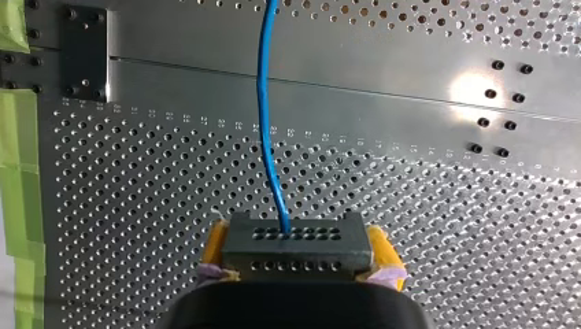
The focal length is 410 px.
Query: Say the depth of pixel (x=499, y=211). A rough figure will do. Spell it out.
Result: forty-eight centimetres
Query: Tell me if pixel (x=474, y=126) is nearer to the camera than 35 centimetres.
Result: no
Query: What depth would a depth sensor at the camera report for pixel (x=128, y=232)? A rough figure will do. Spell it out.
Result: fifty-two centimetres
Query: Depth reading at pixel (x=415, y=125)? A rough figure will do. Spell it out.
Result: forty-six centimetres
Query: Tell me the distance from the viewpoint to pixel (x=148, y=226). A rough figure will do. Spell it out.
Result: fifty-one centimetres
